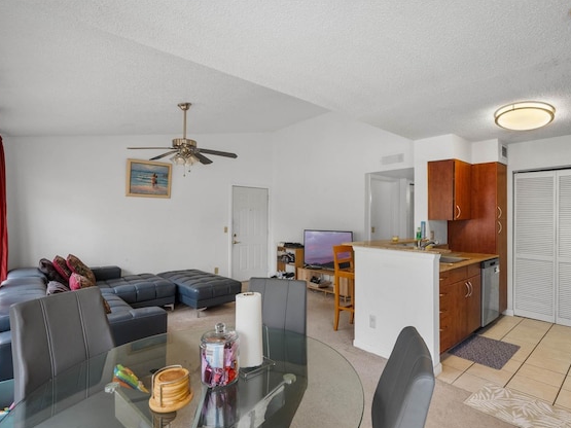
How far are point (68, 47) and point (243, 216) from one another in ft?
14.5

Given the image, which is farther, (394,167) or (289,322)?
(394,167)

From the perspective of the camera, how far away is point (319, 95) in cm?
248

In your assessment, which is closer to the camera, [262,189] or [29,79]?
[29,79]

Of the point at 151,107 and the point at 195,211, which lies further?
the point at 195,211

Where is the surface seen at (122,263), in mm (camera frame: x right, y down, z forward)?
(-2581, 796, 5021)

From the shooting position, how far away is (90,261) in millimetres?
4762

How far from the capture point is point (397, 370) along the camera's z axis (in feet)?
3.58

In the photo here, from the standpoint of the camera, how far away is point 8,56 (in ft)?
7.12

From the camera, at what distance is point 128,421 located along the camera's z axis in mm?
1206

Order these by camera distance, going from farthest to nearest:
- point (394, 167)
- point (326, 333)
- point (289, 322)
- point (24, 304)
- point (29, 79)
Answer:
point (394, 167)
point (326, 333)
point (29, 79)
point (289, 322)
point (24, 304)

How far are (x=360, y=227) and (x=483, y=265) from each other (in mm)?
2003

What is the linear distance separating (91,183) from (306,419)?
16.0 feet

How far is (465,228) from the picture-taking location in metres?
3.94

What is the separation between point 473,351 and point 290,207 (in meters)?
4.09

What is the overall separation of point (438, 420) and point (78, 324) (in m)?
2.25

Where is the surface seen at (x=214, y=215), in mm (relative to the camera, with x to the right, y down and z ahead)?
(-1346, 31, 5948)

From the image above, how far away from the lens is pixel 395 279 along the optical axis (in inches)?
109

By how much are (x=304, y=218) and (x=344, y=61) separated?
424 centimetres

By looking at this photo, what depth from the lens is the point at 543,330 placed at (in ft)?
11.2

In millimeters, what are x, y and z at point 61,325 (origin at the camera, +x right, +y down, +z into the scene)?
(-1144, 571, 1622)

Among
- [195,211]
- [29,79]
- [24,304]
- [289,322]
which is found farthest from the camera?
[195,211]

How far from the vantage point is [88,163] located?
4.79m
